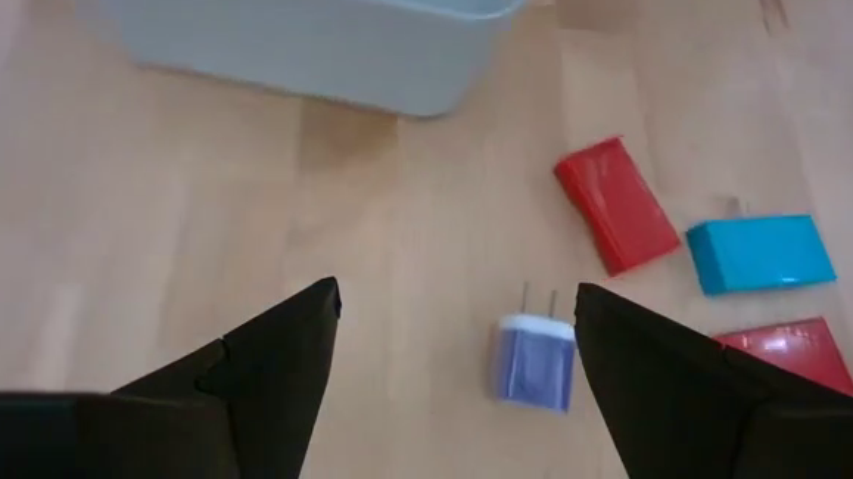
Input: To get my fingers lined up with the translucent grey-blue bin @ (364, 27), which way and how far do I move sideways? Roughly is fine.
Output: 28 millimeters to the left
Input: up or down, gripper frame, gripper line to the translucent grey-blue bin, how far
Roughly is fine.
Output: 62 millimeters up
Input: Tell me which way, left or right, the TCP should go for the light blue block @ (756, 252).
Output: Right
